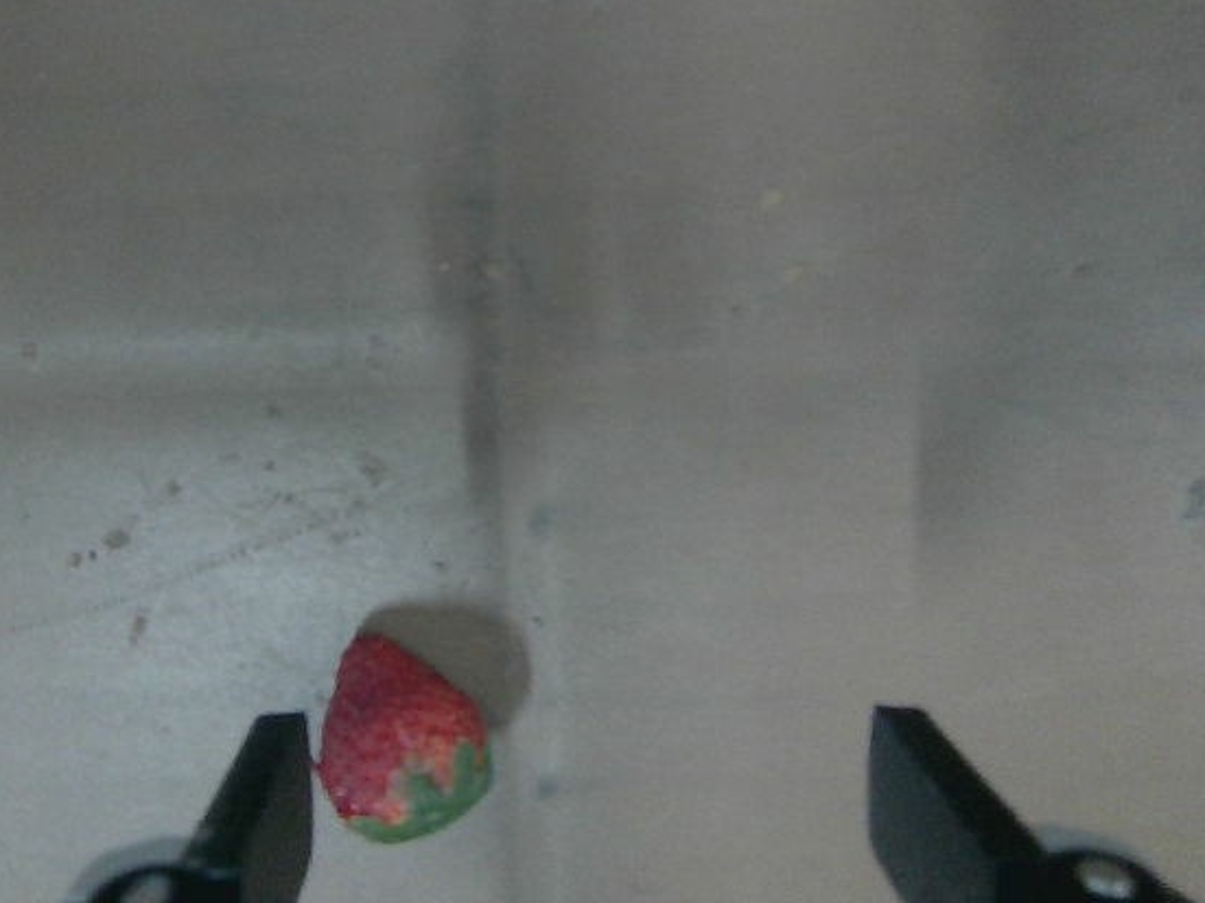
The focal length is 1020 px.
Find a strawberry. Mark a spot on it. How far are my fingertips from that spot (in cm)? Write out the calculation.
Where the fingertips would meet: at (585, 747), depth ≈ 16.0 cm
Strawberry: at (399, 742), depth ≈ 18.5 cm
Ahead = object depth − fingertip depth = 18.5 − 16.0 = 2.5 cm
Right of the fingertips ≈ -3.2 cm
Down from the fingertips ≈ 0.8 cm
Total distance = √(ahead² + right² + down²) = √(2.5² + (-3.2)² + 0.8²) = 4.1 cm
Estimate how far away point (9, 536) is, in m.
0.200
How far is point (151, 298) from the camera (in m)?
0.187
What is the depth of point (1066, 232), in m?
0.177
